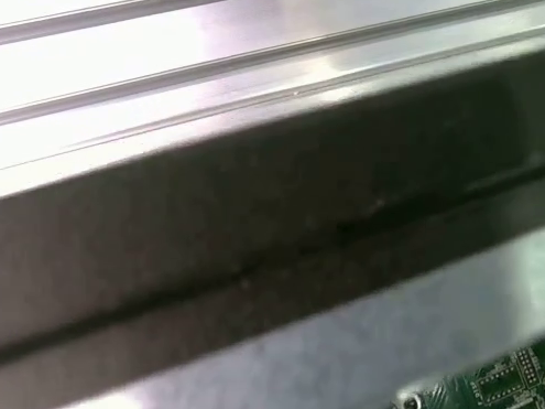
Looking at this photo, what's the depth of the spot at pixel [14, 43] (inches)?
7.9 inches.
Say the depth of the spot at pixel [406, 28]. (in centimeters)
21.9 centimeters.
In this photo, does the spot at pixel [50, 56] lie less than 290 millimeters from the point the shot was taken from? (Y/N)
Y.
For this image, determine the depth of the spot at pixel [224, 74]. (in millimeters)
206 millimeters.
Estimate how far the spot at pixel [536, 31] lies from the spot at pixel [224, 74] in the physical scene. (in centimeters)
16.6 centimeters.
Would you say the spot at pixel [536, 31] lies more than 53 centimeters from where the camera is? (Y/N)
N.
